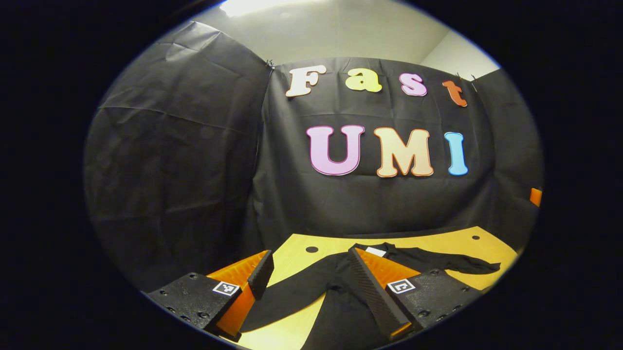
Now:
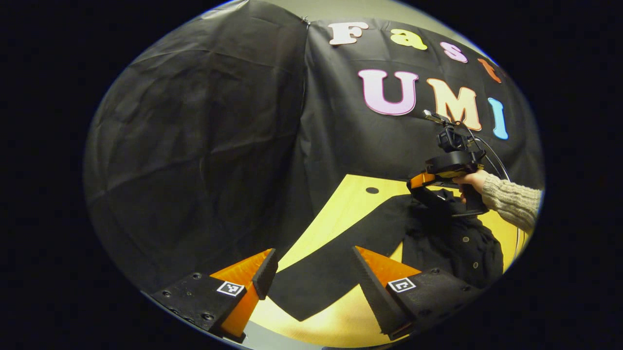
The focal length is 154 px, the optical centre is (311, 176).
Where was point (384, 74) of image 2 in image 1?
[331, 130]
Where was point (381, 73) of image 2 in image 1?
[328, 129]
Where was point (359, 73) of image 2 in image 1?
[307, 131]
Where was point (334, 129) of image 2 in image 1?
[282, 189]
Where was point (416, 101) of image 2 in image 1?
[360, 158]
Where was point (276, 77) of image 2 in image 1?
[227, 140]
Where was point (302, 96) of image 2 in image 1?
[254, 155]
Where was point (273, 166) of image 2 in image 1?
[221, 226]
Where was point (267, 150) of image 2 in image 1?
[215, 212]
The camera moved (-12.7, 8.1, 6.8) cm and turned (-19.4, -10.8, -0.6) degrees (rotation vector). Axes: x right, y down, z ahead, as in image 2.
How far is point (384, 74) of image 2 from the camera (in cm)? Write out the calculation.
In image 1: (331, 130)
Lens distortion: too large to triangulate
Depth by eye ≈ 56.4 cm
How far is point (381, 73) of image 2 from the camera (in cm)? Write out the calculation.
In image 1: (328, 129)
Lens distortion: too large to triangulate
Depth by eye ≈ 56.9 cm
